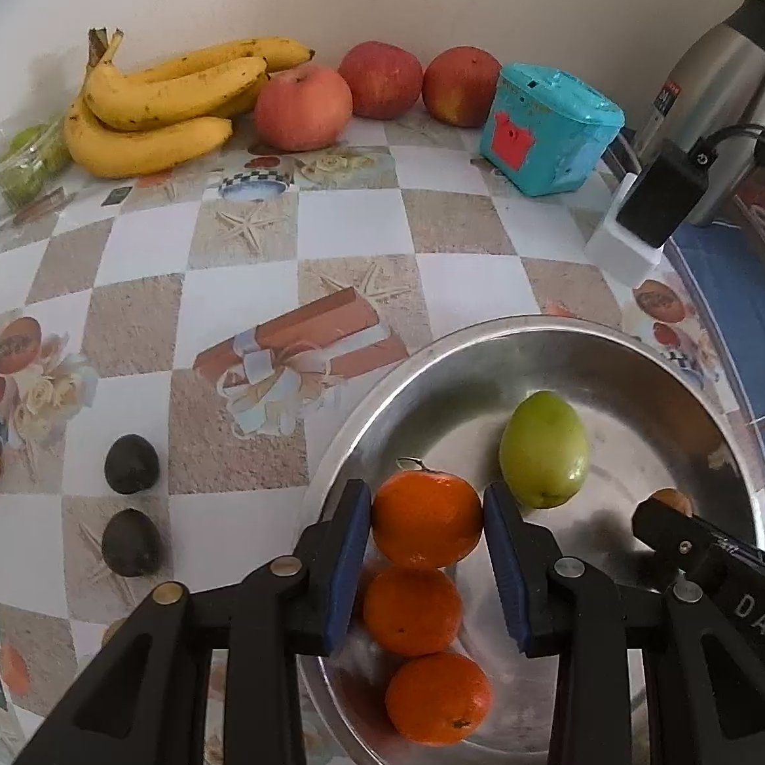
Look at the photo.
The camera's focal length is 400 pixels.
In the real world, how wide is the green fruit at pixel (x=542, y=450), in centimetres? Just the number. 3.8
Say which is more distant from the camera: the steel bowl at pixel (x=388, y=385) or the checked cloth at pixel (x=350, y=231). checked cloth
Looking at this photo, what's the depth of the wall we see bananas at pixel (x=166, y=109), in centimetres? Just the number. 18.9
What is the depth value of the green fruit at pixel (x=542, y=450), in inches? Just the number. 6.0
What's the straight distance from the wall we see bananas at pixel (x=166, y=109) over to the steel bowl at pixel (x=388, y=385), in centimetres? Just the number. 25.8
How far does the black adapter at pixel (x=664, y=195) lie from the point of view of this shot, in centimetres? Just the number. 19.6
